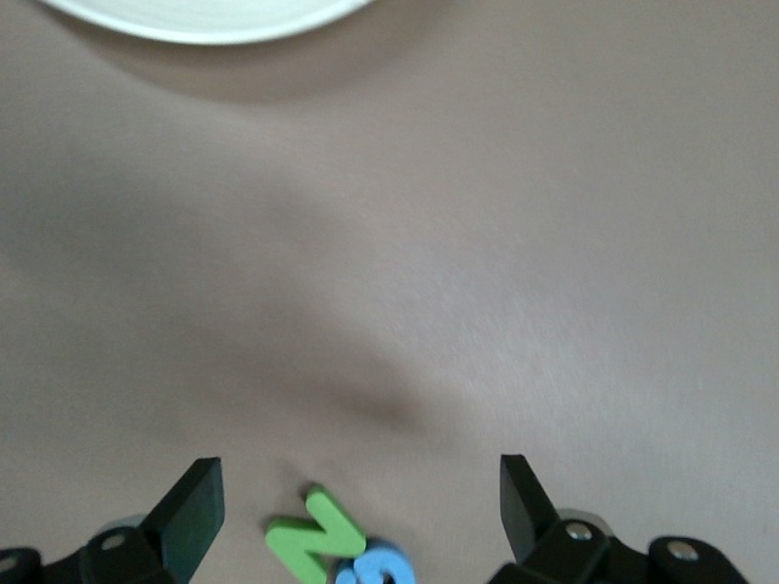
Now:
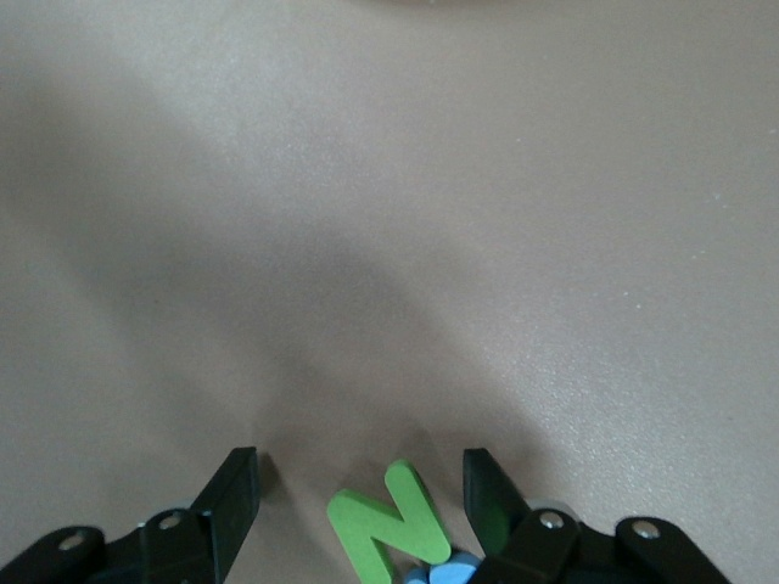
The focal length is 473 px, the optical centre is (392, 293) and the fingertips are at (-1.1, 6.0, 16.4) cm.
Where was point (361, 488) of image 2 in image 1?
[289, 513]
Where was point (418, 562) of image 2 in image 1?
[343, 560]
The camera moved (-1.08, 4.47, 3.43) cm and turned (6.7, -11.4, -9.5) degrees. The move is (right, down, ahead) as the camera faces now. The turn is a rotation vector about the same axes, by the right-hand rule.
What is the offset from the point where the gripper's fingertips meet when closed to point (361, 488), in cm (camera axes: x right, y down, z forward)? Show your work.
Same point in image 1: (289, 513)
Lens distortion: small
With the camera's turn undone = (289, 513) rotated by (-6.7, 11.4, 9.5) degrees = (341, 563)
Disparity in y = 563 - 488 = 75 px
Pixels from centre = 563 - 293 = 270 px
Depth = (focal length * move down - pixels from centre * move ahead) / disparity = (473 * 4.47 - 270 * 3.43) / 75 = (2114.31 - 926.1) / 75 = 1188.21 / 75 = 15.8 cm
Right of the camera = (x - centre x) * depth / focal length = (361 - 392) * 15.8 / 473 = -1.0 cm
Down from the camera = (y - centre y) * depth / focal length = (488 - 293) * 15.8 / 473 = 6.5 cm
From the fingertips = (right, down, depth) - fingertips = (-1.0, 6.5, 15.8) - (-1.1, 6.0, 16.4) = (0.1, 0.5, -0.6) cm
Would closing now pinch that exact spot? yes
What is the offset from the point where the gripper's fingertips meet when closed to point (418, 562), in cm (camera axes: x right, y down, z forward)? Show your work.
Same point in image 1: (343, 560)
Lens distortion: small
With the camera's turn undone = (343, 560) rotated by (-6.7, 11.4, 9.5) degrees = (386, 630)
Disparity in y = 630 - 562 = 68 px
Pixels from centre = 630 - 293 = 337 px
Depth = (focal length * move down - pixels from centre * move ahead) / disparity = (473 * 4.47 - 337 * 3.43) / 68 = (2114.31 - 1155.91) / 68 = 958.4 / 68 = 14.1 cm
Right of the camera = (x - centre x) * depth / focal length = (418 - 392) * 14.1 / 473 = 0.8 cm
Down from the camera = (y - centre y) * depth / focal length = (562 - 293) * 14.1 / 473 = 8.0 cm
From the fingertips = (right, down, depth) - fingertips = (0.8, 8.0, 14.1) - (-1.1, 6.0, 16.4) = (1.9, 2.0, -2.3) cm
Would closing now pinch that exact spot? no
